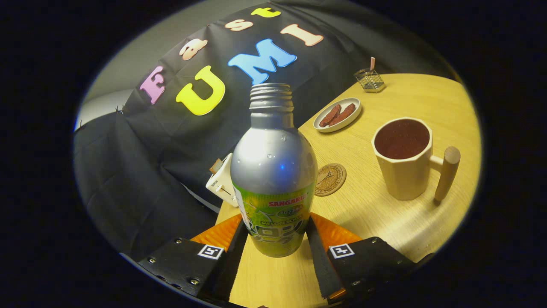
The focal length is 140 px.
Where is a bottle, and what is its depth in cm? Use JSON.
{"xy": [274, 163], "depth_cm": 7.7}
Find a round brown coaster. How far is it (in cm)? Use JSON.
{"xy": [331, 174], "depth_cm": 31.3}
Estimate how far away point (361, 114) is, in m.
0.40
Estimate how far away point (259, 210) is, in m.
0.09
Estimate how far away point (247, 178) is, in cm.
8.0
